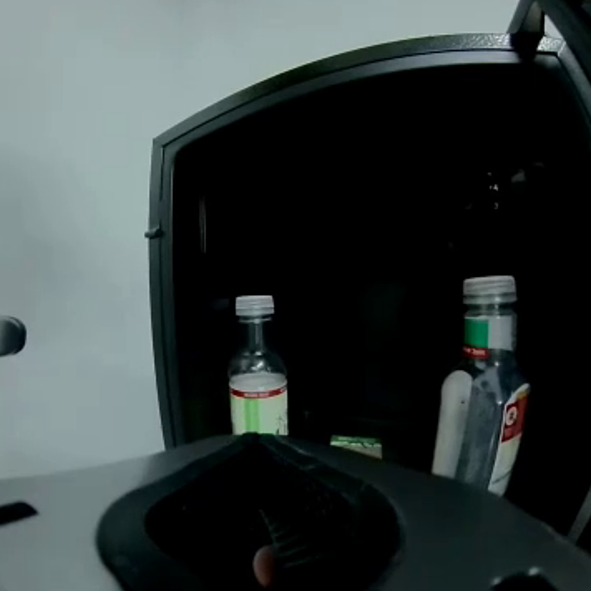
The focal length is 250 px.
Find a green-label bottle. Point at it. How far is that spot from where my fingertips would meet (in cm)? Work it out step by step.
Where the fingertips would meet: at (245, 431), depth ≈ 10.7 cm
Green-label bottle: at (258, 372), depth ≈ 24.4 cm
Ahead = object depth − fingertip depth = 24.4 − 10.7 = 13.7 cm
Right of the fingertips ≈ 0.4 cm
Down from the fingertips ≈ 0.5 cm
Total distance = √(ahead² + right² + down²) = √(13.7² + 0.4² + 0.5²) = 13.7 cm
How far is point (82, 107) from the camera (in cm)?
41.0
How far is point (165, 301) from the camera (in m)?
0.222
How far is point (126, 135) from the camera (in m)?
0.525
